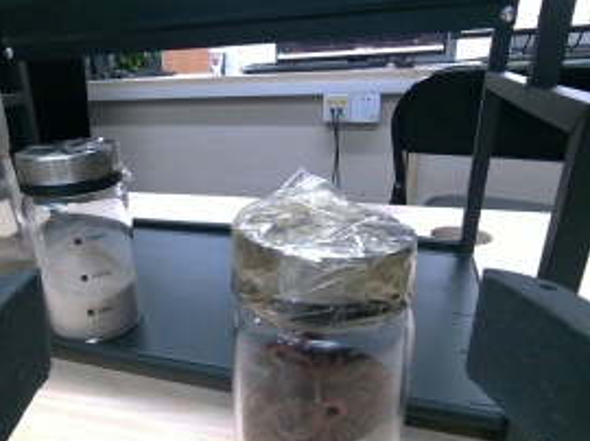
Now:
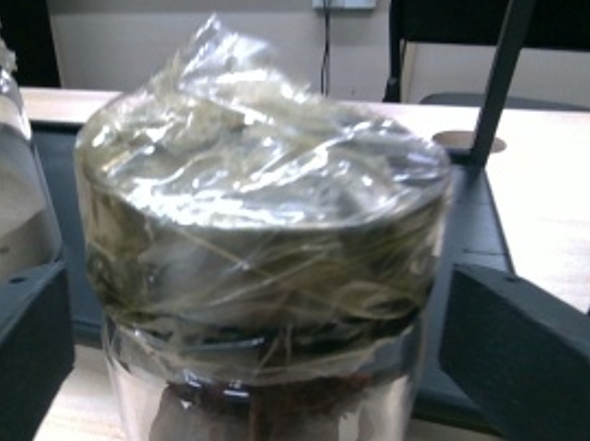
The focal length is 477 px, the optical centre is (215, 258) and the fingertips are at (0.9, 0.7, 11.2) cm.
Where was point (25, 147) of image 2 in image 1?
[125, 236]
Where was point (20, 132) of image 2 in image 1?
[124, 225]
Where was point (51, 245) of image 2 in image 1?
[138, 307]
